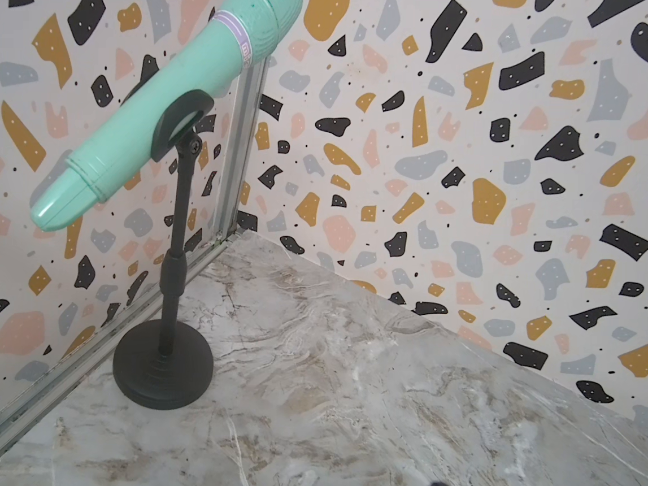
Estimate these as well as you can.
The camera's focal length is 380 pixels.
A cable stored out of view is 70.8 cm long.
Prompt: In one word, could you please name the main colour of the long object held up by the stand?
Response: Mint

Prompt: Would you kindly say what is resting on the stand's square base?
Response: The base is round, not square

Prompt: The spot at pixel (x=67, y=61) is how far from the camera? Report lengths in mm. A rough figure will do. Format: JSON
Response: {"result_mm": 295}

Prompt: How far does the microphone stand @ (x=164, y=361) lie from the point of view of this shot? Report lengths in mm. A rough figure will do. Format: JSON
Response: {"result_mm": 378}

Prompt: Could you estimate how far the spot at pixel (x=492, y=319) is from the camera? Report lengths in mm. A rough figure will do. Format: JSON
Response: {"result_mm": 645}

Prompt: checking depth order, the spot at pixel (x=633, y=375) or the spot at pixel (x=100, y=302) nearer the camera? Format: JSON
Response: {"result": "spot at pixel (x=100, y=302)"}

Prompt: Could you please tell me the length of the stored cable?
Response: 70.8 cm

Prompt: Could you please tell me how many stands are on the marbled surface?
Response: One

